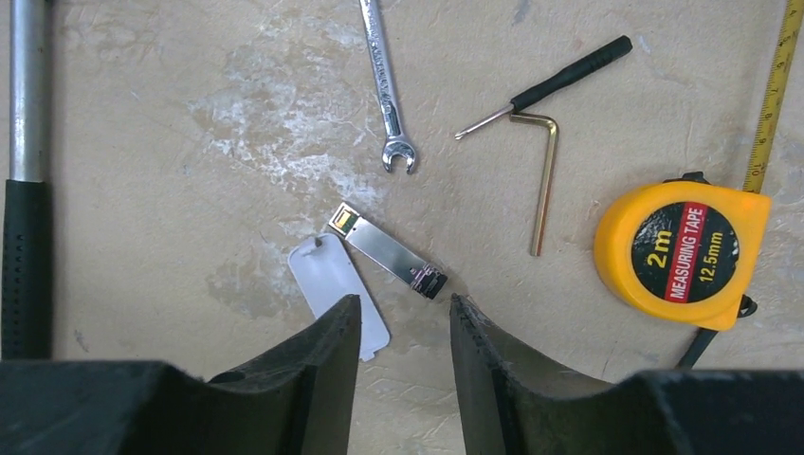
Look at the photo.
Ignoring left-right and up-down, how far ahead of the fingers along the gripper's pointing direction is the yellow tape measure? About 2.1 centimeters
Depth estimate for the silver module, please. About 18.2 centimeters
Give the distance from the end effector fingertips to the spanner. About 9.9 centimeters
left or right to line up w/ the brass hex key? Right
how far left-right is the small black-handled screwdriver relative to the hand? Right: 6.3 centimeters
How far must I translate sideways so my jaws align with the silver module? Left: 0.7 centimeters
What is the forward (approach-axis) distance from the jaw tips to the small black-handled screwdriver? About 8.2 centimeters
